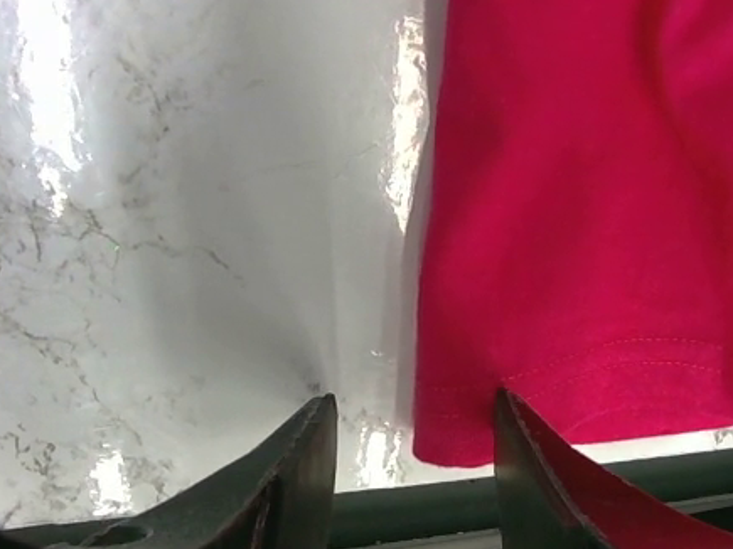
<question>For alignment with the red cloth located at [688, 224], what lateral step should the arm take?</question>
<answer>6.3 centimetres to the right</answer>
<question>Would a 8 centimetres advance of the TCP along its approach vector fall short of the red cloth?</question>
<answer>no</answer>
